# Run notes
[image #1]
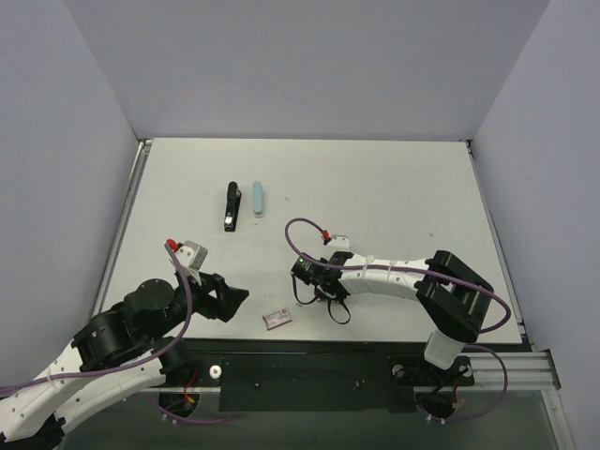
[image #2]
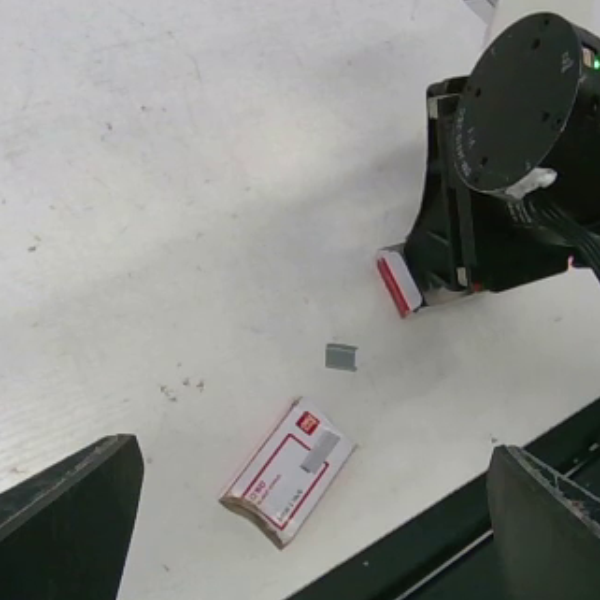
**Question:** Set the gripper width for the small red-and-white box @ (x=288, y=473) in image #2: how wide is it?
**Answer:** 3.9 cm

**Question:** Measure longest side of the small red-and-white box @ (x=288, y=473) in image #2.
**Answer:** 6.3 cm

